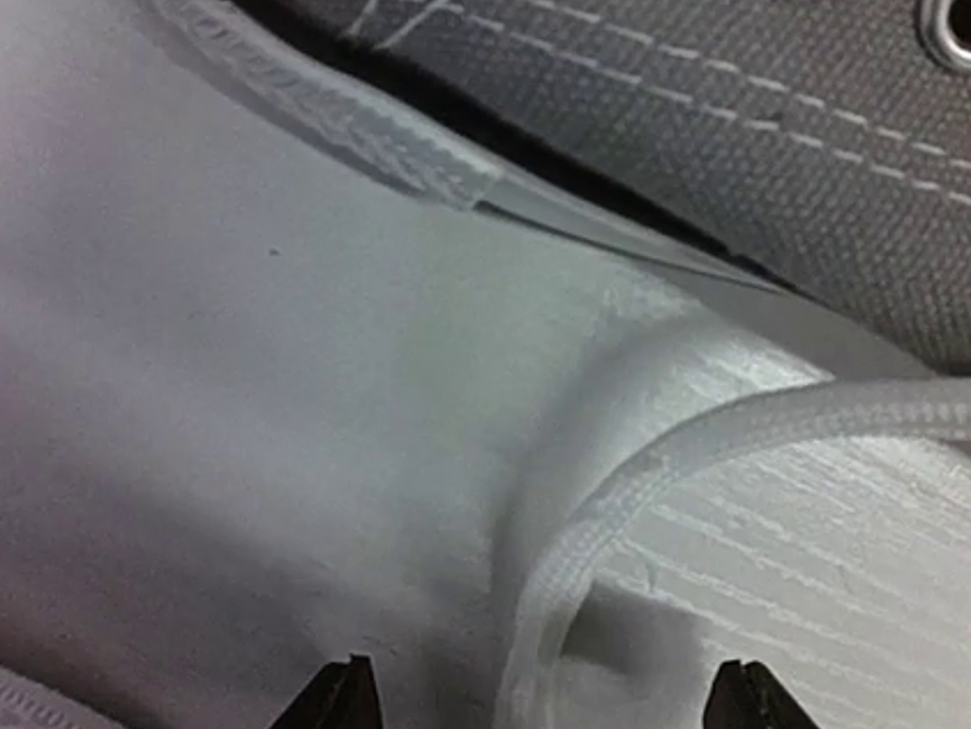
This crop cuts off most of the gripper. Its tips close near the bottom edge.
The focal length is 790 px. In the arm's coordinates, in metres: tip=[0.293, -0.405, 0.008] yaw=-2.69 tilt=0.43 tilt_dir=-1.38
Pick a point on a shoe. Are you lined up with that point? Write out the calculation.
Shoe: pixel (930, 58)
Spot straight below the gripper: (552, 675)
Error right in the picture ≈ 0.024 m
Error up in the picture ≈ 0.071 m
Picture right, in the arm's axes = (cos(yaw), sin(yaw)) = (cos(-2.69), sin(-2.69)) = (-0.900, -0.436)
Picture up, in the arm's axes = (-sin(yaw), cos(yaw)) = (0.436, -0.900)
Move = error right * picture right + error up * picture up = 0.024 * (-0.900, -0.436) + 0.071 * (0.436, -0.900) = (0.009, -0.074) m
New position = tip + move = (0.293, -0.405) + (0.009, -0.074) = (0.302, -0.479) m
Length of the move = sqrt(0.009^2 + (-0.074)^2) = 0.075 m
Lined up (within 0.02 m)? 0.075 >= 0.02, so no
